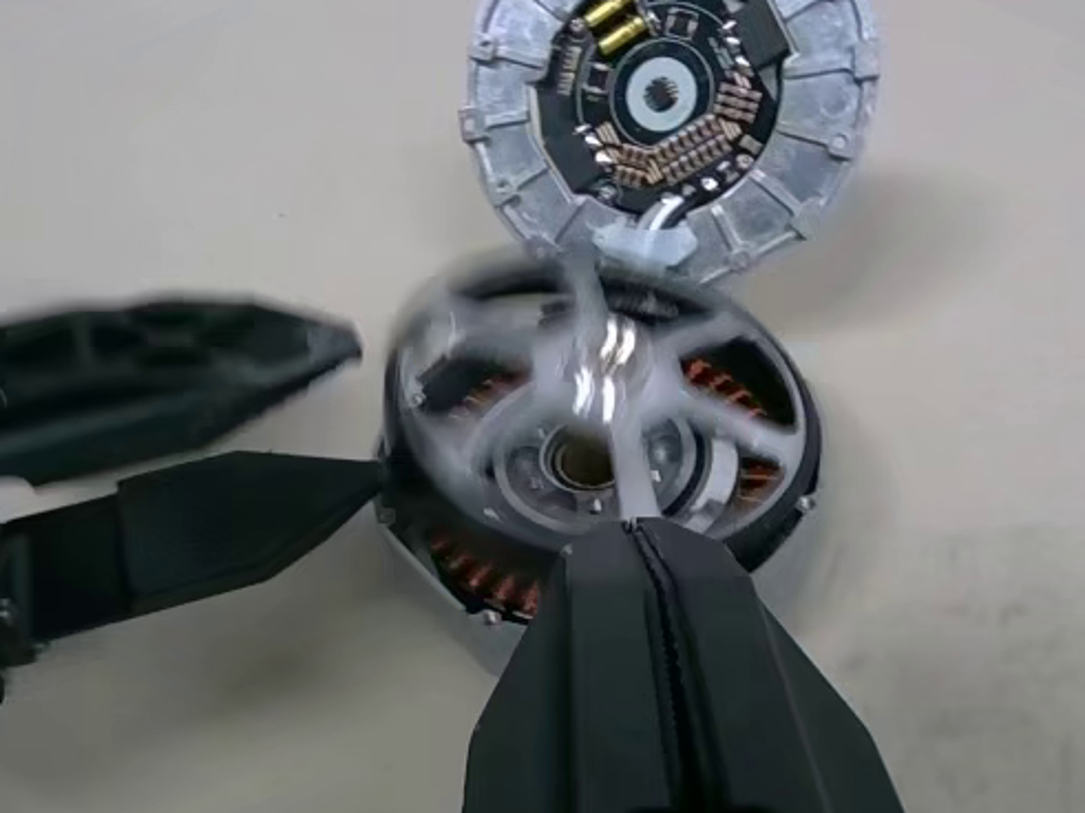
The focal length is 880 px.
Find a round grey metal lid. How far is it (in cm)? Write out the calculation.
Position in the image: (666, 111)
Edge pixels: (467, 102), (873, 102)
Size in the image = 873 - 467 = 406 px
Physical size ≈ 8.9 cm
Depth = focal length * physical size / size in the image = 880 * 8.9 / 406 = 19.3 cm
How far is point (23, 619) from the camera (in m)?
0.145
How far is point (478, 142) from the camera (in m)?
0.205
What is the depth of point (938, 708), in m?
0.159
